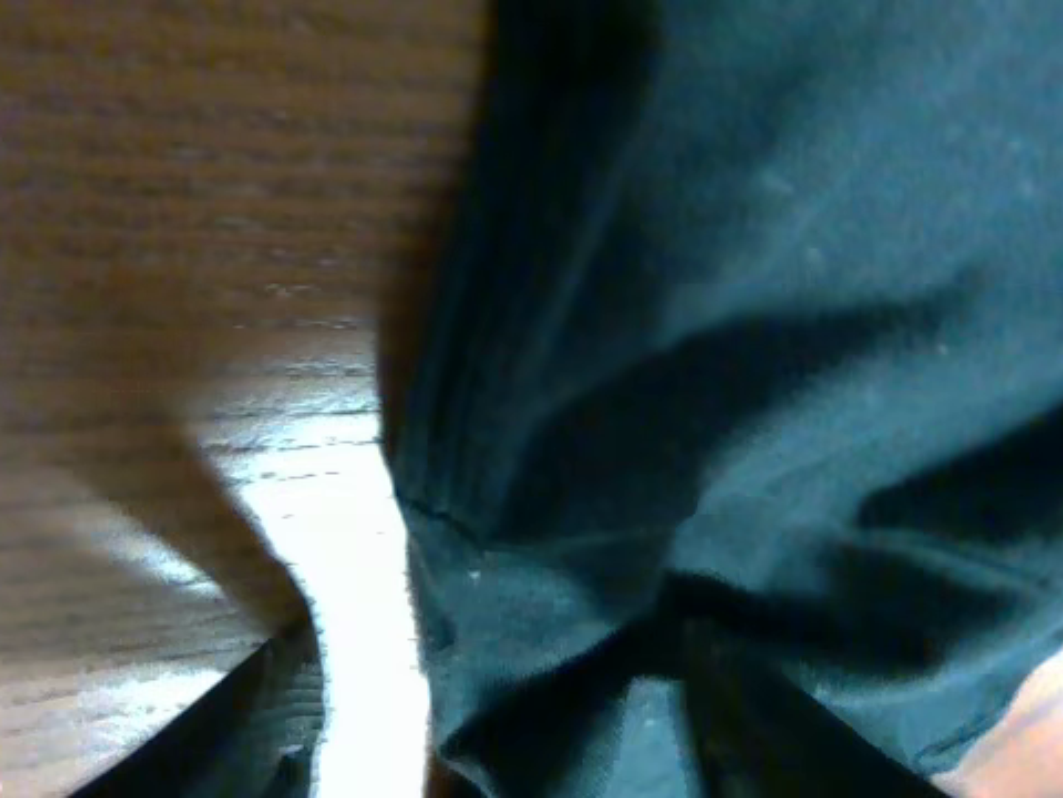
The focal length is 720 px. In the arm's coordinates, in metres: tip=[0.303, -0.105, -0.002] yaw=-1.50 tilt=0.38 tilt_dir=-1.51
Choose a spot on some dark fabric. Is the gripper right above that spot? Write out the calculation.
Dark fabric: pixel (805, 422)
Going straight down, the gripper lands at: (486, 632)
Error right in the picture ≈ 0.044 m
Error up in the picture ≈ 0.027 m
Picture right, in the arm's axes = (cos(yaw), sin(yaw)) = (cos(-1.50), sin(-1.50)) = (0.071, -0.997)
Picture up, in the arm's axes = (-sin(yaw), cos(yaw)) = (0.997, 0.071)
Move = error right × picture right + error up × picture up = 0.044 × (0.071, -0.997) + 0.027 × (0.997, 0.071) = (0.030, -0.042) m
New position = tip + move = (0.303, -0.105) + (0.030, -0.042) = (0.333, -0.147) m
Length of the move = √(0.030² + (-0.042)²) = 0.052 m
Lined up (within 0.02 m)? 0.052 ≥ 0.02, so no
